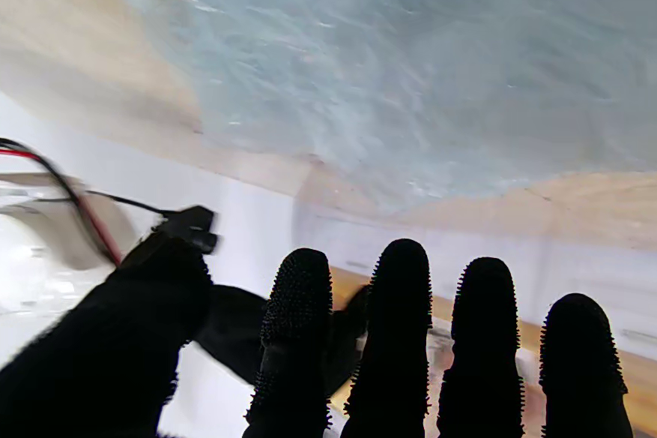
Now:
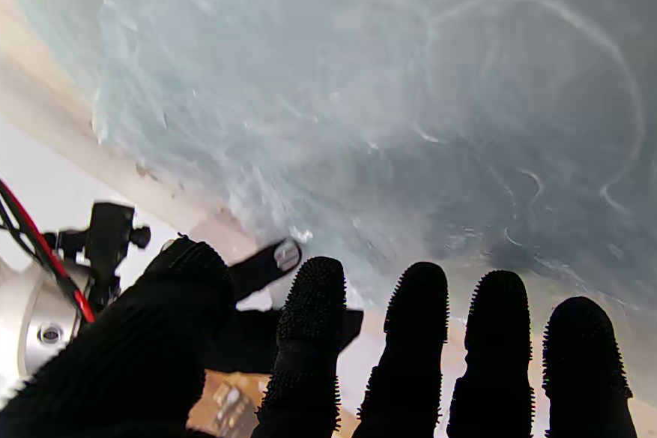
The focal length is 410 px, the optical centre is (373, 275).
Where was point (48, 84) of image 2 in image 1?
[160, 100]
